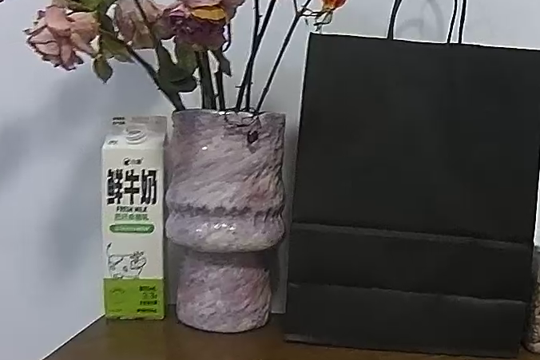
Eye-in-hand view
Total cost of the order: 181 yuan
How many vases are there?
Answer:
There is one vase.
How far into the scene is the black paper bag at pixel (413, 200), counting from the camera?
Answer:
60.8 centimeters.
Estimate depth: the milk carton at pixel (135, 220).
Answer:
64.1 centimeters.
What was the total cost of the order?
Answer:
181 yuan
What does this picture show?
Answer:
A milk carton, a mottled vase of drooping flowers and a black paper bag stand side by side on a wooden surface against a pale wall.
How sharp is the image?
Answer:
Slightly soft and grainy.
